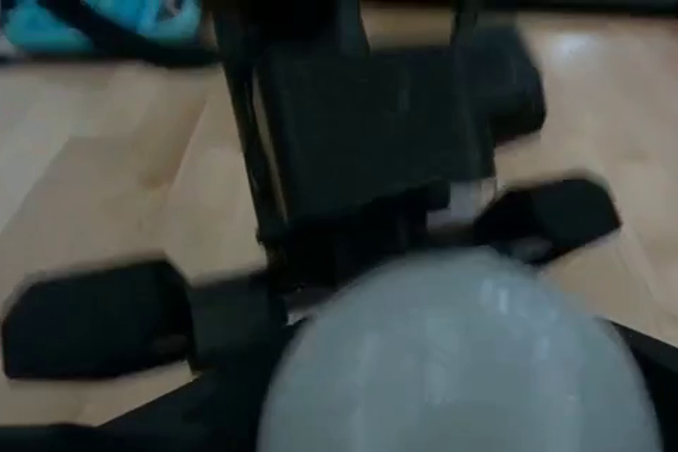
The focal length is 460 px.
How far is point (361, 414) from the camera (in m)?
0.07
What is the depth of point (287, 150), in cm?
9.3
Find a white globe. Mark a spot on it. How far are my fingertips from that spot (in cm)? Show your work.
Where the fingertips would meet: at (453, 333), depth ≈ 10.9 cm
White globe: at (459, 399), depth ≈ 6.5 cm
Ahead = object depth − fingertip depth = 6.5 − 10.9 = -4.4 cm
Right of the fingertips ≈ -0.3 cm
Down from the fingertips ≈ 0.2 cm
Total distance = √(ahead² + right² + down²) = √((-4.4)² + (-0.3)² + 0.2²) = 4.4 cm
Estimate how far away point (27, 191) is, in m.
0.29
